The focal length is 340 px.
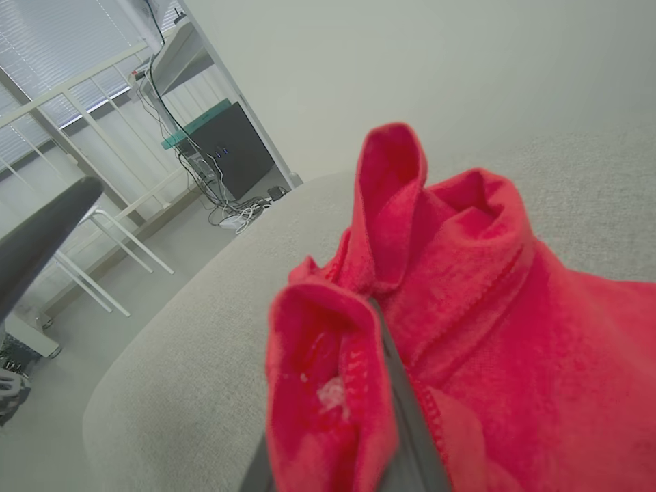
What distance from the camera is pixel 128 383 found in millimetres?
353

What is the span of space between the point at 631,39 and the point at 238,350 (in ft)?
2.168

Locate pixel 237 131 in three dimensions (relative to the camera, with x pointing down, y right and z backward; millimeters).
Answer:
(-713, -567, -2182)

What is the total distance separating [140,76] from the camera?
1.746 metres

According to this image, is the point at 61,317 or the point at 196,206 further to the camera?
the point at 196,206

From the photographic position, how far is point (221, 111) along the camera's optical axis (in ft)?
6.919

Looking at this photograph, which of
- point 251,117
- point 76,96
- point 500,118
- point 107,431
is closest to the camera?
point 107,431

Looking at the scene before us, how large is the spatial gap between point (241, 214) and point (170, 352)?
1686mm

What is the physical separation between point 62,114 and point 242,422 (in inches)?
121.59

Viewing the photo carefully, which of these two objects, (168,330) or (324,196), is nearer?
(168,330)

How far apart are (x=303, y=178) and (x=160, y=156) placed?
2263 millimetres

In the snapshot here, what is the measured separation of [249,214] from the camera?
73.91 inches

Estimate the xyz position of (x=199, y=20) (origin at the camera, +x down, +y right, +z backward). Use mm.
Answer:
(-590, -338, -926)

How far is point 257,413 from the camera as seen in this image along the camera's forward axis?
214 millimetres

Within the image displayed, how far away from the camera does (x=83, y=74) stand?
98.68 inches

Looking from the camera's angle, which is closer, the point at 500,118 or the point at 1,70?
the point at 500,118

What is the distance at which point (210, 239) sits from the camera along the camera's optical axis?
2088 millimetres

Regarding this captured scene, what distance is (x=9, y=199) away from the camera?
2.333 metres

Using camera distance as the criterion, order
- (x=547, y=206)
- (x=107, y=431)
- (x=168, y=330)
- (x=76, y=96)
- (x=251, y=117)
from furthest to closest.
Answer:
(x=76, y=96) → (x=251, y=117) → (x=168, y=330) → (x=107, y=431) → (x=547, y=206)

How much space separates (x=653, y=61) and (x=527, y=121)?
190mm

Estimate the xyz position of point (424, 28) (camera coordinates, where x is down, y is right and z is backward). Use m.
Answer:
(-0.394, 0.174, -0.628)

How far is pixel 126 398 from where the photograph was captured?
0.331 meters

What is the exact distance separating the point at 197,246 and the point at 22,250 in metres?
2.089
